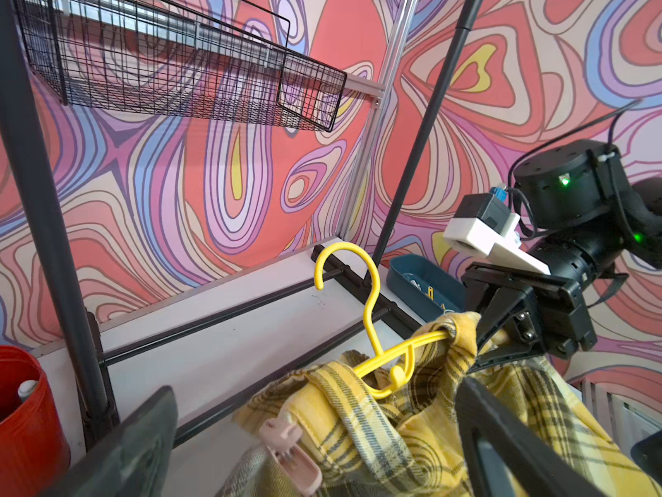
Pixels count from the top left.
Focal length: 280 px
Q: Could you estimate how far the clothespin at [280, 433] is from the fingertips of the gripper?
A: About 78 millimetres from the clothespin at [280, 433].
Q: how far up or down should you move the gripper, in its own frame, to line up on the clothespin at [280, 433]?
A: You'd move 70 millimetres down.
